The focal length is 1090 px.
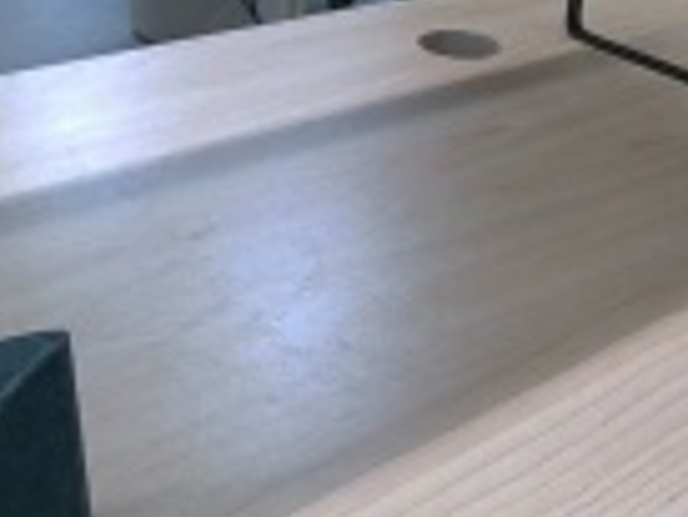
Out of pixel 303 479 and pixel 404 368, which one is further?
pixel 404 368

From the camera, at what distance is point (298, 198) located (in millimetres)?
570

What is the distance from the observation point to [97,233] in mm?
531

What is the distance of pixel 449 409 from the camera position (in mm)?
418

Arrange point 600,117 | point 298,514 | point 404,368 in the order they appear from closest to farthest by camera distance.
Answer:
point 298,514 → point 404,368 → point 600,117

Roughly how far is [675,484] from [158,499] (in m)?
0.18

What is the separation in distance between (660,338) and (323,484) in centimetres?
17.4

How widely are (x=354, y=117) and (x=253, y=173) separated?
9.7 centimetres

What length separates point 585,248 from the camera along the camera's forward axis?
534 millimetres

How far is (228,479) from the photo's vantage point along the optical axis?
38.1 centimetres

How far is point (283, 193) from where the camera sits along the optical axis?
1.882 ft

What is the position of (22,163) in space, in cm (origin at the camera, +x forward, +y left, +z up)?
(59.7, 16.5, 4.9)

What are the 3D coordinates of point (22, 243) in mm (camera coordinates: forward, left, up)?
(519, 144, 6)

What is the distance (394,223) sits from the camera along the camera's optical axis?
0.55 m

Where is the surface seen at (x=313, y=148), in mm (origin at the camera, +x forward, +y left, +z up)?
(625, 15, 62)

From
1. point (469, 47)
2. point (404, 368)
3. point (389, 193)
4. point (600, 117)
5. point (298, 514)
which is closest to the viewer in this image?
point (298, 514)

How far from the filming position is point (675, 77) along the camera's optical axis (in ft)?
2.48

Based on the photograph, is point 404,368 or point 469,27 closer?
point 404,368

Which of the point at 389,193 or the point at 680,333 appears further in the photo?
the point at 389,193

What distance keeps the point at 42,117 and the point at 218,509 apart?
34.8 centimetres

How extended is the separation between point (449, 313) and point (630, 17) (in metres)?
0.49

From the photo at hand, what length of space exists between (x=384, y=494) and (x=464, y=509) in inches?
1.11

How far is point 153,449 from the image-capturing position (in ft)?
1.29
